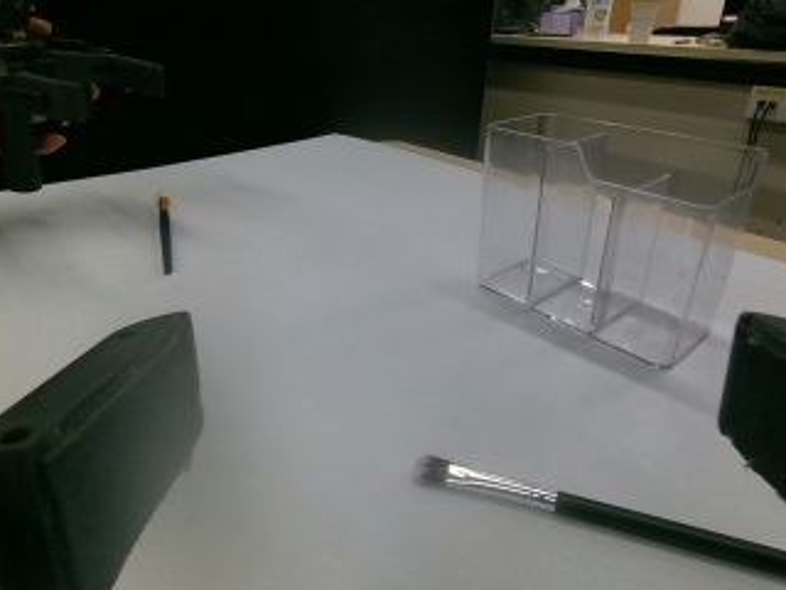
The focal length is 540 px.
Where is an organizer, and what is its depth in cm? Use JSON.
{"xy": [617, 200], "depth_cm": 24.7}
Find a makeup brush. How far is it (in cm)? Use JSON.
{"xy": [438, 473], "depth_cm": 20.2}
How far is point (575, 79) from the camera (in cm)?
156.5
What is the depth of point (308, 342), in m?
0.282
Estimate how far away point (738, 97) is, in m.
1.287
